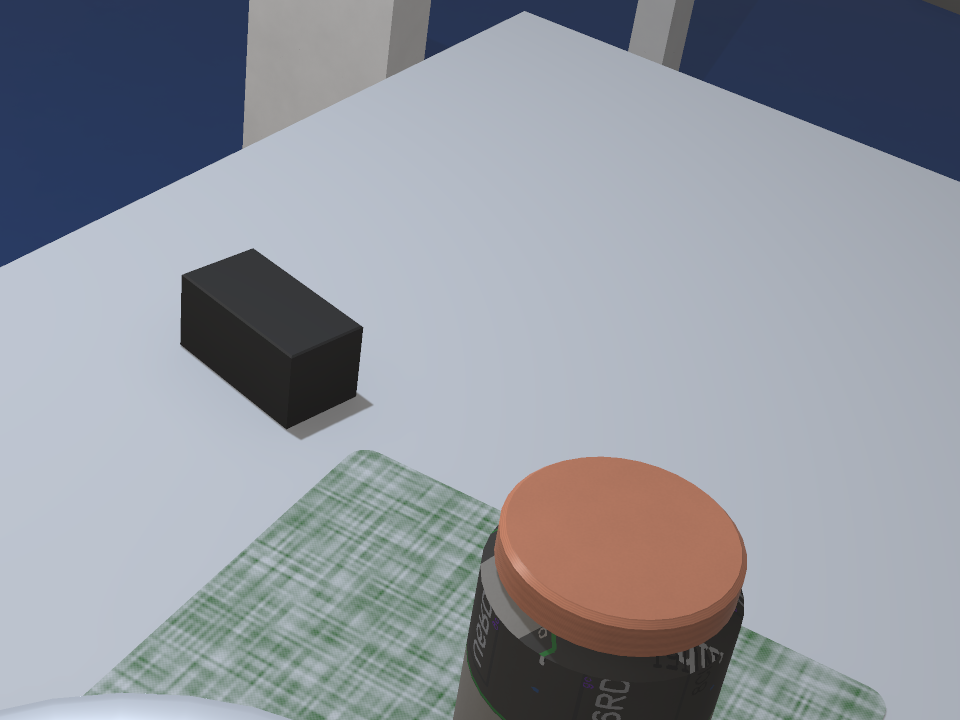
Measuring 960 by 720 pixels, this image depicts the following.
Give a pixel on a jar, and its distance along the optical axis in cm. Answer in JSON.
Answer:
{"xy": [604, 598], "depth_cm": 43.9}

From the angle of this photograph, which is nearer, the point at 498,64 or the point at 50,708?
the point at 50,708

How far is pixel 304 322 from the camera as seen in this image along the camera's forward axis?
0.656 m

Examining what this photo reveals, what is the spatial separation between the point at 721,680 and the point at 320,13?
1.345 metres

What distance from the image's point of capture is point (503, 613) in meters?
0.455

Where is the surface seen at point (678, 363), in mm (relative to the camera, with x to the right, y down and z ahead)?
(95, 2, 737)

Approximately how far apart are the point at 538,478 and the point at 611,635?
2.46 inches

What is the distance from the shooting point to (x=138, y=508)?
607 millimetres

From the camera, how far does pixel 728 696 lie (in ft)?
1.855

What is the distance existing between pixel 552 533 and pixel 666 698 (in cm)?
5.8

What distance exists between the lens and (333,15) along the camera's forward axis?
169.2 centimetres

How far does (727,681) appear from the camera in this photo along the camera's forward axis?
1.875 feet

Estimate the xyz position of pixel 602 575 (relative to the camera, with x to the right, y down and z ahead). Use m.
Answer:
(0.036, 0.063, 0.447)

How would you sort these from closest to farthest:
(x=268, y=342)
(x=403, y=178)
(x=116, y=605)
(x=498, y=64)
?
(x=116, y=605), (x=268, y=342), (x=403, y=178), (x=498, y=64)

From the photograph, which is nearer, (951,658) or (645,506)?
(645,506)

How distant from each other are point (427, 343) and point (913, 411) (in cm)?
23.3

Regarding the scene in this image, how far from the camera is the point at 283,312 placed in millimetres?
660

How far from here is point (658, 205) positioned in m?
0.860
